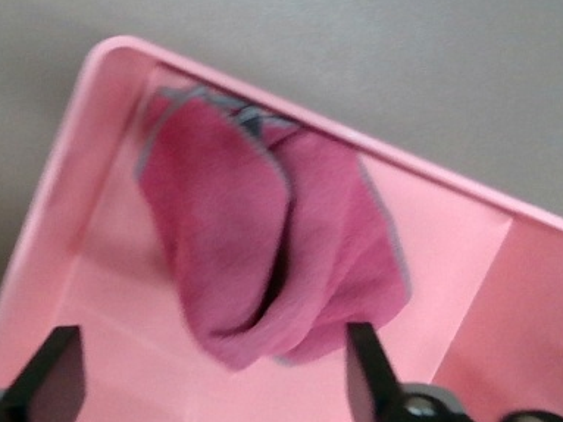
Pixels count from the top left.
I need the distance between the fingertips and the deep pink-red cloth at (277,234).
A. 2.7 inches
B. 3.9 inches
B.
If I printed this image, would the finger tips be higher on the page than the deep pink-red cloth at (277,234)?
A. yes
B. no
B.
